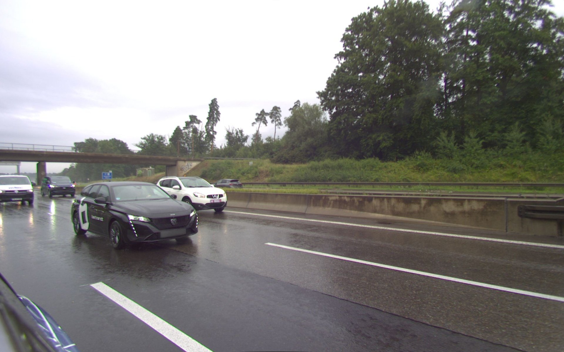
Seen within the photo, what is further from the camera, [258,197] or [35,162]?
[35,162]

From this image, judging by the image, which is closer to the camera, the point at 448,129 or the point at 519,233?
the point at 519,233

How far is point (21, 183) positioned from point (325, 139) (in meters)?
47.1

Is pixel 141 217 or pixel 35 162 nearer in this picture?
pixel 141 217

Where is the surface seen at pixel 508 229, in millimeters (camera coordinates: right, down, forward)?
(6010, 1392, 7637)

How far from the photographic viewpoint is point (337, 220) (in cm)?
1074

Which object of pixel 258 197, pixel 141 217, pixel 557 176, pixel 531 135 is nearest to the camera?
pixel 141 217

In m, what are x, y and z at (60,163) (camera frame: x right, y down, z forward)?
(-40.46, -2.08, 54.69)

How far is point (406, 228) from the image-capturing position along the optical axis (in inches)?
367

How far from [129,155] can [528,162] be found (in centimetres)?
6221

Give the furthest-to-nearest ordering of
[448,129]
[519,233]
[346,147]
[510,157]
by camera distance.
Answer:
[346,147]
[448,129]
[510,157]
[519,233]

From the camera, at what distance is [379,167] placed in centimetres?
3773

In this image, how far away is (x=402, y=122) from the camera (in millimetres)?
42056

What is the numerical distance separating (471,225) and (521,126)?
3749 centimetres

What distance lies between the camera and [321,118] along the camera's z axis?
57.9m

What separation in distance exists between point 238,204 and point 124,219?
8.45 meters

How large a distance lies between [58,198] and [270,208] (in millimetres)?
25195

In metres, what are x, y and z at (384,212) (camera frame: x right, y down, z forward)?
(3.61, 1.22, 9.86)

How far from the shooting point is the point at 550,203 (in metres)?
7.13

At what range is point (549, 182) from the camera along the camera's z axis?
25847mm

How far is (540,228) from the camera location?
726cm

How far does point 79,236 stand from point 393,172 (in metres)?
34.1

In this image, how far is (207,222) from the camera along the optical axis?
12.7 metres
